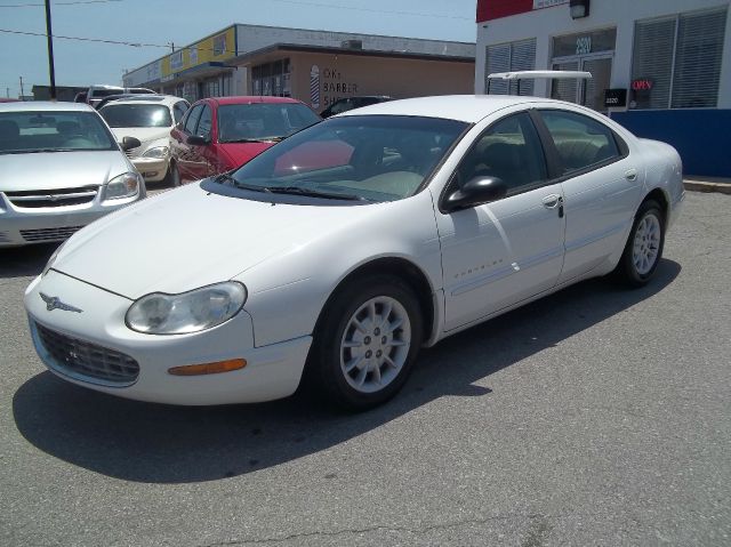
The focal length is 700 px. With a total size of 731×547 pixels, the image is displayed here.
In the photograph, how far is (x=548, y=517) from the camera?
267cm

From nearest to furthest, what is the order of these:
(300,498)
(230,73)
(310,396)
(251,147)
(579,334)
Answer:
1. (300,498)
2. (310,396)
3. (579,334)
4. (251,147)
5. (230,73)

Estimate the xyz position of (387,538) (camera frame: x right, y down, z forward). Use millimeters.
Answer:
(81, 967, 2564)

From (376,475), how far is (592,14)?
507 inches

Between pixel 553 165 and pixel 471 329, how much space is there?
121 cm

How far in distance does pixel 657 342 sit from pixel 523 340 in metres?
0.83

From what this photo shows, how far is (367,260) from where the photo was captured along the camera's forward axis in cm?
336

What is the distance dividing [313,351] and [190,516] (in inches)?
35.9

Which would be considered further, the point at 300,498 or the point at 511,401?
the point at 511,401

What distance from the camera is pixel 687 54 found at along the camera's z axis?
1191 centimetres

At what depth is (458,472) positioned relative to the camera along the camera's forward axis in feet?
9.81

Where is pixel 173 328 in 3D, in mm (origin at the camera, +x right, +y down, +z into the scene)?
(-819, 233, 2992)

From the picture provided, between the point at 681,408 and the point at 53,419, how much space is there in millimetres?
3148

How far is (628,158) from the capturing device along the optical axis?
16.8ft

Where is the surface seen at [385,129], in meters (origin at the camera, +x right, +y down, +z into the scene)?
(0.12, -0.90, 4.38)

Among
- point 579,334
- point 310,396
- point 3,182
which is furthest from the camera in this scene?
point 3,182

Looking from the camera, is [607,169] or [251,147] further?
[251,147]

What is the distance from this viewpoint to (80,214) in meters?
6.42

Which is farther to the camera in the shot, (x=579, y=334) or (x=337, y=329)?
(x=579, y=334)

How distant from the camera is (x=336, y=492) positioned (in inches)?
112

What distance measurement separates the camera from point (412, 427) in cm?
338

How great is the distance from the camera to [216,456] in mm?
3160

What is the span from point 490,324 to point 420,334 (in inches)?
49.7
